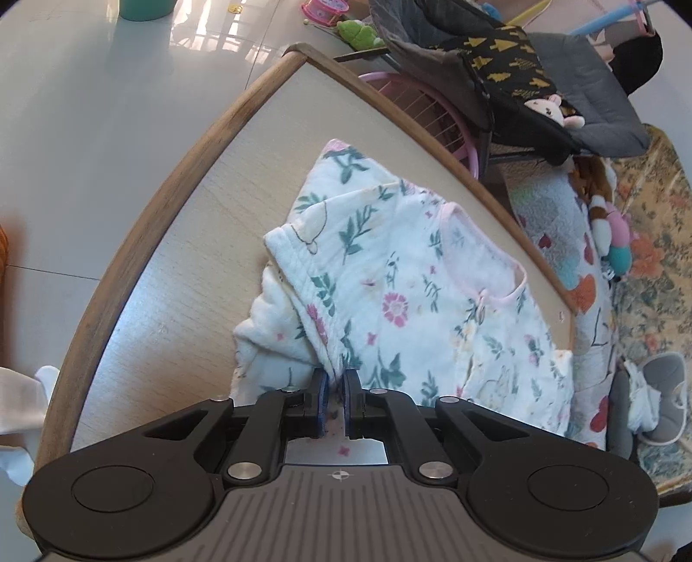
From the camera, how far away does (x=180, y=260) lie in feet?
0.489

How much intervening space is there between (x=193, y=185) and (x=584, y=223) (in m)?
1.035

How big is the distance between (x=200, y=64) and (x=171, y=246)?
862 millimetres

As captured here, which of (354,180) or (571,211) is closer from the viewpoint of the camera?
(354,180)

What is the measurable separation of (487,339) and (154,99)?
855mm

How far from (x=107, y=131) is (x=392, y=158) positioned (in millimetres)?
692

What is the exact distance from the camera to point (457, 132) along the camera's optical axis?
0.605m

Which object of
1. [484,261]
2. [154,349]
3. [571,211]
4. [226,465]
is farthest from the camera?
[571,211]

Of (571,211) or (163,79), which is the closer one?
(163,79)

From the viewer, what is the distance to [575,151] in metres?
0.608

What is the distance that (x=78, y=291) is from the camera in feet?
1.465

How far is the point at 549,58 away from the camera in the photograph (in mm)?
667

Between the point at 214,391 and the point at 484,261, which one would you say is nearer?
the point at 214,391

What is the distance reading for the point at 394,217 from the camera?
0.704 feet

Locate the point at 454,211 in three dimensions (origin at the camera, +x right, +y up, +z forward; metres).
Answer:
(0.096, 0.073, 0.260)

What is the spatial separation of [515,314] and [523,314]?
17 millimetres

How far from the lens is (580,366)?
693 mm

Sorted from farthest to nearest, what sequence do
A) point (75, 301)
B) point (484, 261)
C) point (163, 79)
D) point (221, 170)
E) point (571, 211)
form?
1. point (571, 211)
2. point (163, 79)
3. point (75, 301)
4. point (484, 261)
5. point (221, 170)

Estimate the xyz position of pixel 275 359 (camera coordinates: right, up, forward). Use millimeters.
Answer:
(-34, -32, 155)

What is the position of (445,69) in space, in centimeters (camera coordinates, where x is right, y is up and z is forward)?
(15.8, 35.0, 38.6)

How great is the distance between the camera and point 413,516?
0.151 ft

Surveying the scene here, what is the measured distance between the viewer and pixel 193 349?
14.5 cm

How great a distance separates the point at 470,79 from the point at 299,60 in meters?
0.317
